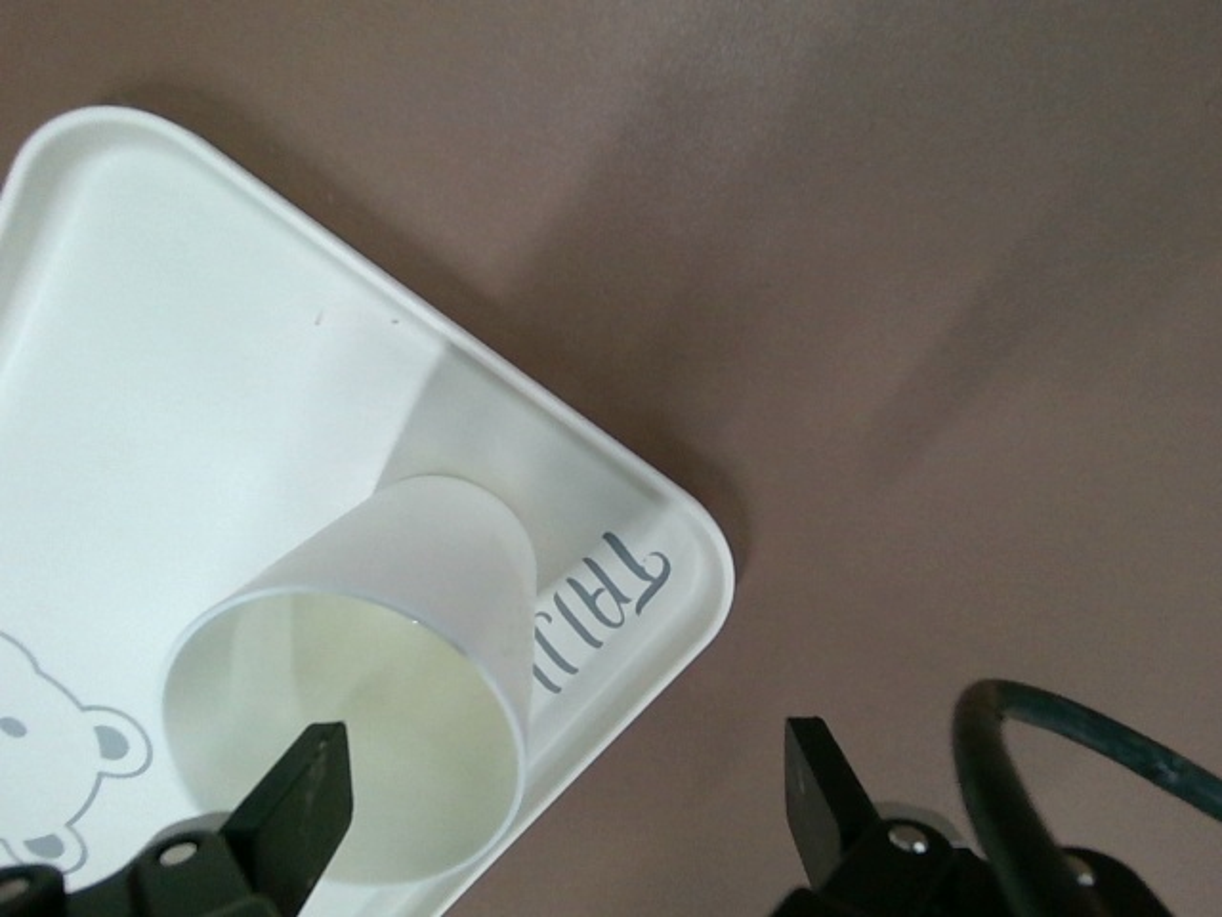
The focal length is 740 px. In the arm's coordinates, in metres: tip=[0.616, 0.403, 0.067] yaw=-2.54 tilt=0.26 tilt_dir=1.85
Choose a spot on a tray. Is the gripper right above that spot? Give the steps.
Tray: pixel (218, 377)
Going straight down, the gripper lands at: (595, 580)
Error right in the picture: about -0.105 m
Error up in the picture: about 0.064 m
Picture right, in the arm's axes = (cos(yaw), sin(yaw)) = (cos(-2.54), sin(-2.54)) = (-0.824, -0.566)
Picture up, in the arm's axes = (-sin(yaw), cos(yaw)) = (0.566, -0.824)
Move = error right * picture right + error up * picture up = -0.105 * (-0.824, -0.566) + 0.064 * (0.566, -0.824) = (0.123, 0.007) m
Goal = tip + move = (0.616, 0.403) + (0.123, 0.007) = (0.739, 0.410) m
Distance to move = sqrt(0.123^2 + 0.007^2) = 0.123 m
Lined up (within 0.02 m)? 0.123 >= 0.02, so no
